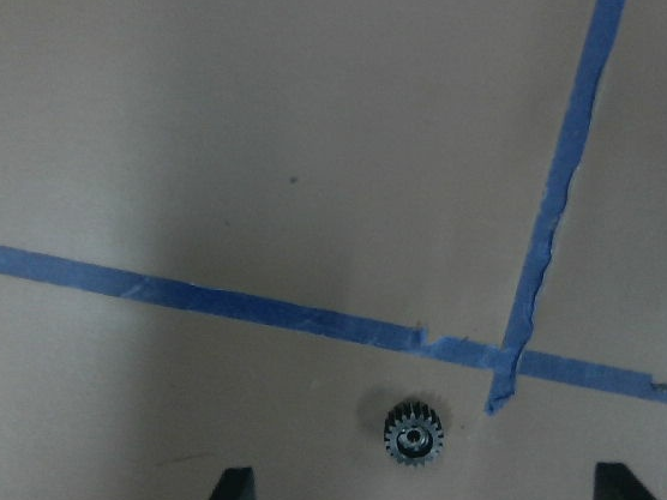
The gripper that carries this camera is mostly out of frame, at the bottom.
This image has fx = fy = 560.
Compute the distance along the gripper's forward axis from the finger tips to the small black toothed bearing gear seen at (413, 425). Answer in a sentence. For the fingertips to be even with the small black toothed bearing gear seen at (413, 425), the arm must advance 4 cm.
